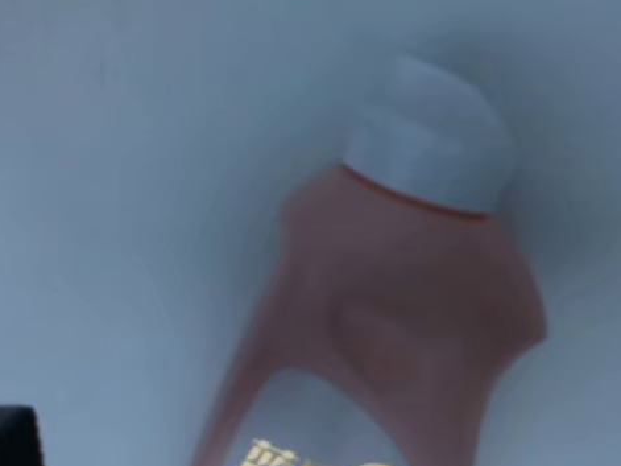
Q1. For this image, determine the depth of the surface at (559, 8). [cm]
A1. 15.2

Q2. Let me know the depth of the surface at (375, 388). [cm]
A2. 15.5

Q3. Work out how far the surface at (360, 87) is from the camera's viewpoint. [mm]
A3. 157

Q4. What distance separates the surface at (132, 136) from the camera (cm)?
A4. 16.2

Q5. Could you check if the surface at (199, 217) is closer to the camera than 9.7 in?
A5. Yes.

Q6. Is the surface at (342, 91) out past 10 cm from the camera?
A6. Yes.

